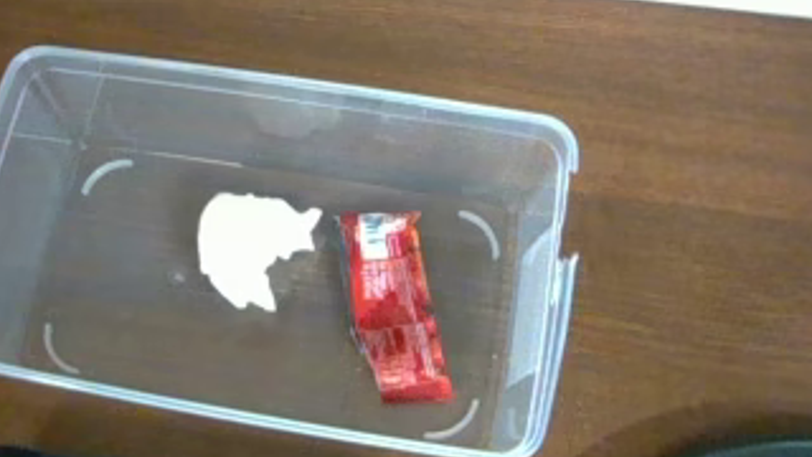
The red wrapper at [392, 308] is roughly 4.8cm across.
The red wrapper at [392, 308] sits 50.0cm from the camera.
